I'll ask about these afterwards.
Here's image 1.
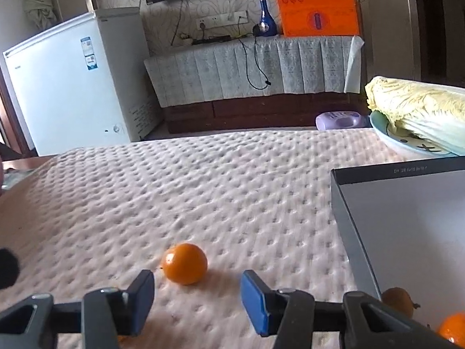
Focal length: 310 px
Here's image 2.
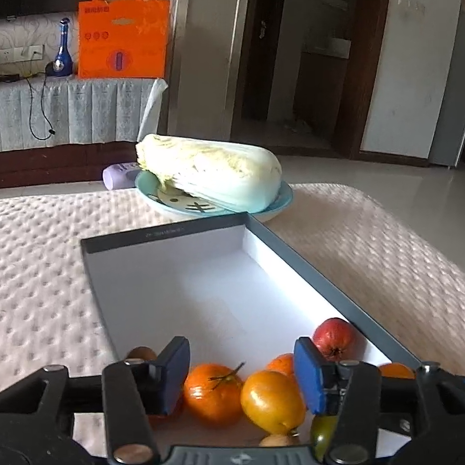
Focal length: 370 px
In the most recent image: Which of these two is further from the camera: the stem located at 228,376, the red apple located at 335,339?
the red apple
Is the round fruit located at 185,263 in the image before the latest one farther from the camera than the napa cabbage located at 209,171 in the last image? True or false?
false
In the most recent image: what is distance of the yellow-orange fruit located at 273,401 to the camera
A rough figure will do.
18 centimetres
